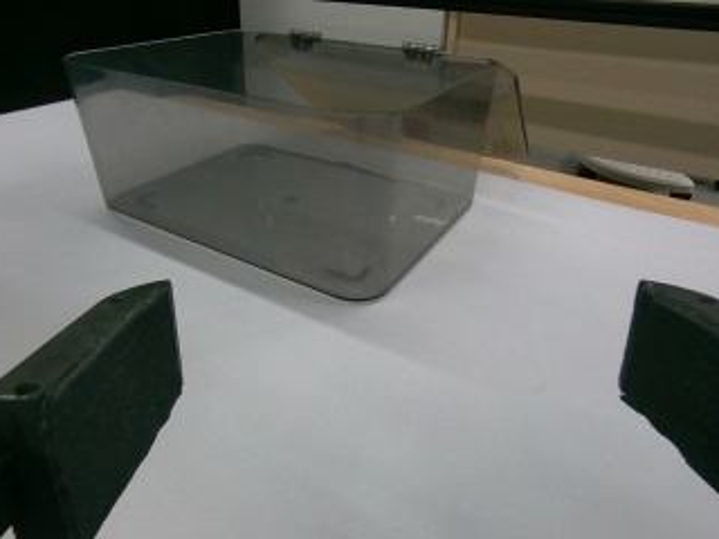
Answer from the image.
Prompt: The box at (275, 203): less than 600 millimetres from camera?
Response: Yes

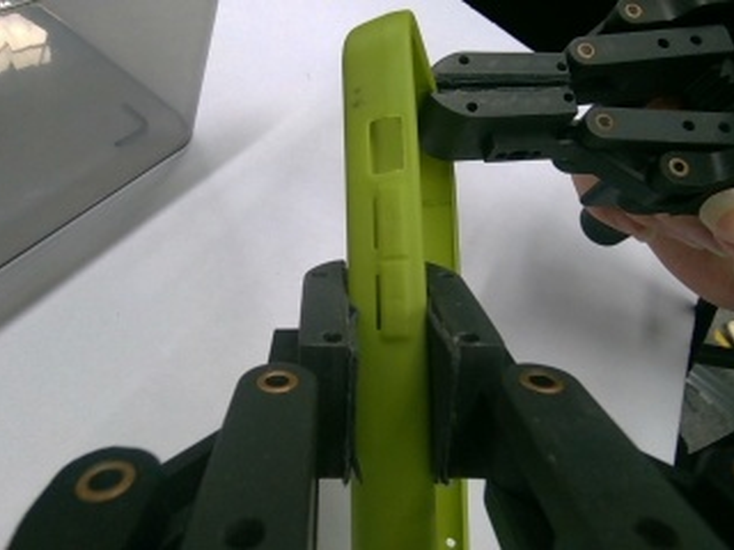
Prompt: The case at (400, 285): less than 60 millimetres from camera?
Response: No

